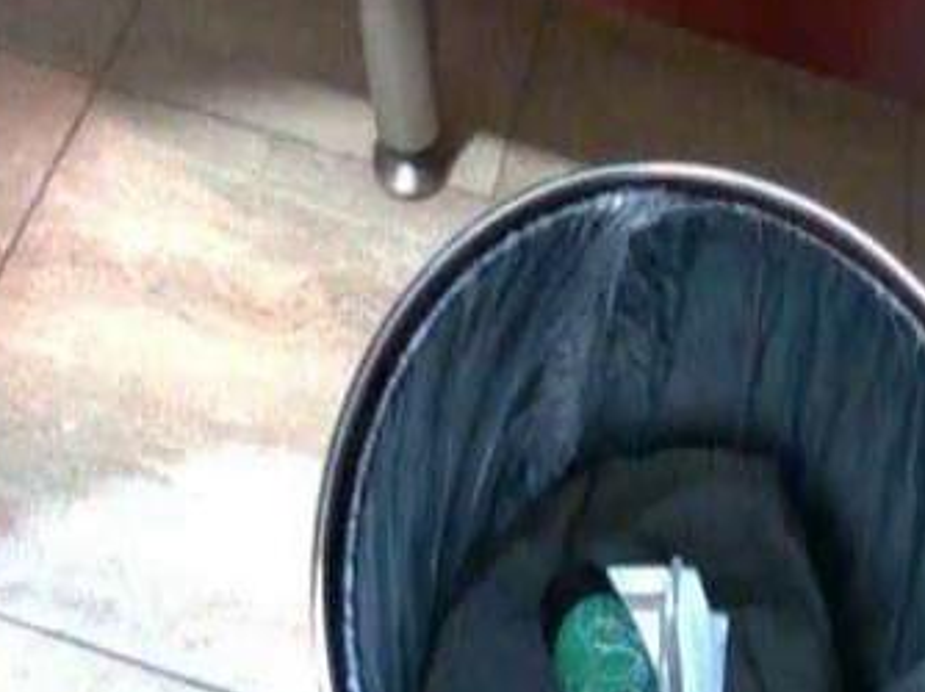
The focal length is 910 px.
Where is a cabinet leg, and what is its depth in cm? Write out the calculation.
Pixel: (422, 148)
Opposite edges: (367, 65), (433, 58)
Apparent size = sqrt((433 - 367)^2 + (65 - 58)^2) = 66 px
Physical size: about 4.2 cm
Depth = focal length * physical size / apparent size = 910 * 4.2 / 66 = 57.9 cm
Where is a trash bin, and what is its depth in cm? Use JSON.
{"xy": [630, 314], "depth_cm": 36.5}
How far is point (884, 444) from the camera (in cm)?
34.1
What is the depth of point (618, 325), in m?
0.366
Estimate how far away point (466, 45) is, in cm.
69.1
